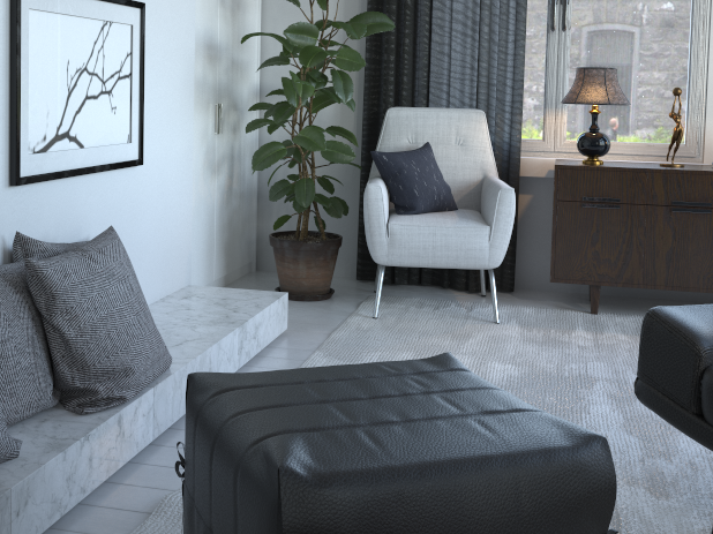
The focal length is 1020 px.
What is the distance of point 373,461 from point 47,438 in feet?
3.06

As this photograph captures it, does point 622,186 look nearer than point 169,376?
No

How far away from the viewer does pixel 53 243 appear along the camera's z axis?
2614 millimetres

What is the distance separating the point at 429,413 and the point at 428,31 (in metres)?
3.13

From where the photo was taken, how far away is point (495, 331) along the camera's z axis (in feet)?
12.8

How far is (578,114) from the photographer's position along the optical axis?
15.1ft

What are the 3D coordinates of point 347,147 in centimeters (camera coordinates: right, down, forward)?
(-4, -49, 414)

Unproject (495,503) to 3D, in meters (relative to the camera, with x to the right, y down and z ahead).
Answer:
(0.20, 0.34, 1.55)

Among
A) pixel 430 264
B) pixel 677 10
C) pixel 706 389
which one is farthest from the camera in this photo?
pixel 677 10

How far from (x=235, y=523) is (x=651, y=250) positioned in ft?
9.65

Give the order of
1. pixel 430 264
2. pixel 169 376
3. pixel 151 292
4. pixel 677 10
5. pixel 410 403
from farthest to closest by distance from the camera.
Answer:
pixel 677 10 > pixel 430 264 > pixel 151 292 > pixel 169 376 > pixel 410 403

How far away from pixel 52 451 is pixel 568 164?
2704mm

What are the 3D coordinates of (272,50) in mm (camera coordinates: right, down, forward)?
(-400, -1038, 4818)

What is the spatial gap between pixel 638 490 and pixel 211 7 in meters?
2.63

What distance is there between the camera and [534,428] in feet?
5.49

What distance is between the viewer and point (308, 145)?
155 inches

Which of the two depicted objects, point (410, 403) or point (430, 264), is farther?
point (430, 264)

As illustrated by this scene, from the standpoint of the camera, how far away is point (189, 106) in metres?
3.69

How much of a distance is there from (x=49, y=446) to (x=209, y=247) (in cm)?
226

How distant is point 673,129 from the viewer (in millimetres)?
4546

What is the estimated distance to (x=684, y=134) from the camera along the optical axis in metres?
4.54

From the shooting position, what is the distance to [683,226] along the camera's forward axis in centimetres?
411

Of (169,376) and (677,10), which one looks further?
(677,10)
